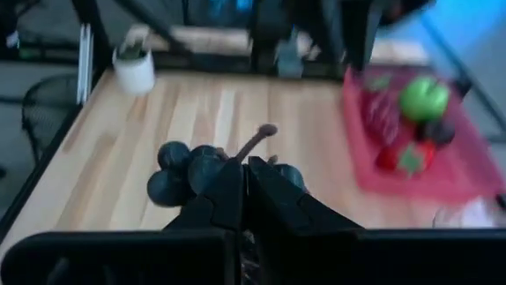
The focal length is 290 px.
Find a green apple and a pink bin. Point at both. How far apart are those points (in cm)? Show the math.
Green apple: at (424, 98), depth ≈ 50.5 cm
Pink bin: at (419, 135), depth ≈ 49.7 cm
Difference in the image plane ≈ 6.7 cm
Depth difference = 50.5 - 49.7 = 0.8 cm
Total distance = √(difference in the image plane² + depth difference²) = √(6.7² + 0.8²) = 6.7 cm
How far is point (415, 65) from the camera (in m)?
0.645
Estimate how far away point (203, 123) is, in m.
0.550
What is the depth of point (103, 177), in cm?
46.9
